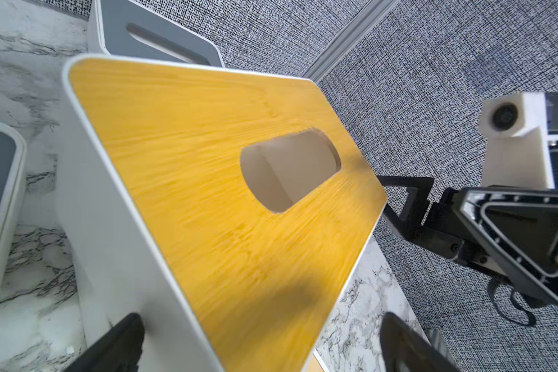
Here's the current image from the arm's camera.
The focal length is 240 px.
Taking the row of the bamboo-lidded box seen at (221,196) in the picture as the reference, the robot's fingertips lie below it.
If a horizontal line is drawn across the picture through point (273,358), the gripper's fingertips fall above it.
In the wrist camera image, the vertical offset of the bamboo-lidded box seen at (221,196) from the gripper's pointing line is 43 millimetres up.
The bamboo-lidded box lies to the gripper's left.
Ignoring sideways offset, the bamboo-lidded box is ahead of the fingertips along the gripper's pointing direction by 20 millimetres.
